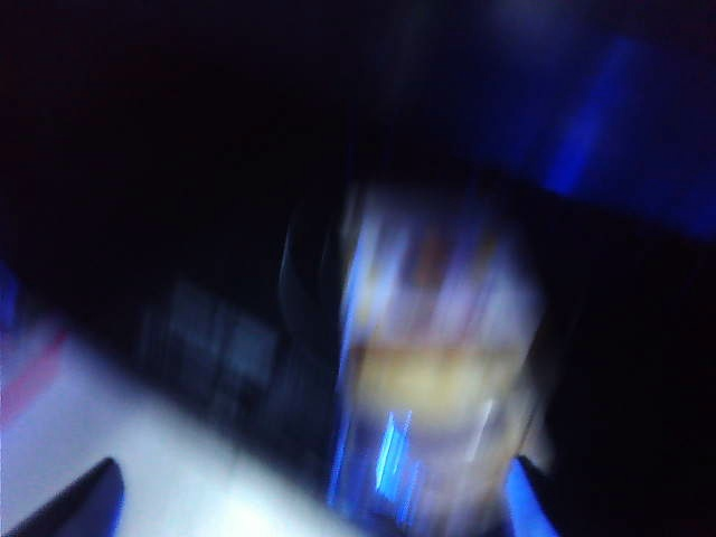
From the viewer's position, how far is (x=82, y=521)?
7.0 centimetres

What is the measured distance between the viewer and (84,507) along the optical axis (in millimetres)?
71
